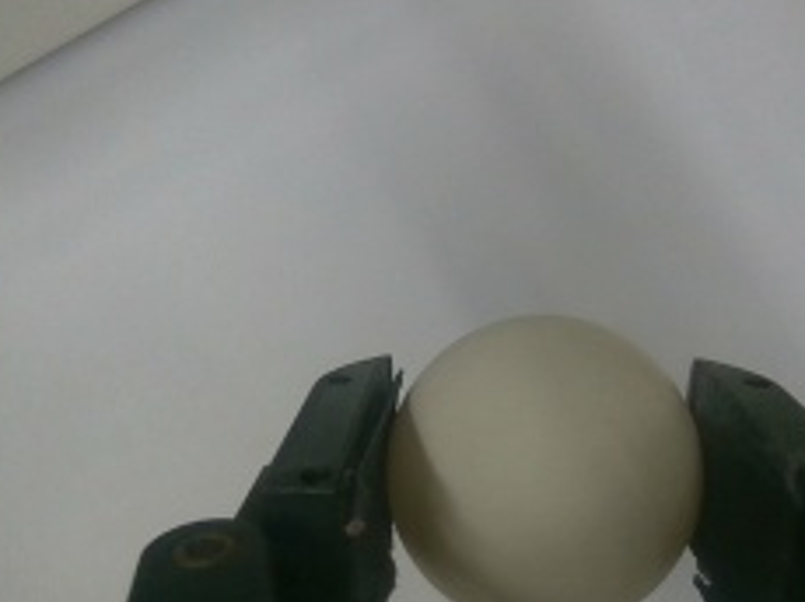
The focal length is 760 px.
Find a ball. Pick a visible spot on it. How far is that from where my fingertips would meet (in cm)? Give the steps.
Where the fingertips would meet: pixel (523, 439), depth ≈ 11.2 cm
Ball: pixel (544, 460), depth ≈ 8.9 cm
Ahead = object depth − fingertip depth = 8.9 − 11.2 = -2.3 cm
Right of the fingertips ≈ 0.1 cm
Down from the fingertips ≈ 0.1 cm
Distance = √(ahead² + right² + down²) = √((-2.3)² + 0.1² + 0.1²) = 2.3 cm
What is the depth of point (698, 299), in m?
0.285
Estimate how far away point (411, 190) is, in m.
0.280
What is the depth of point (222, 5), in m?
0.279
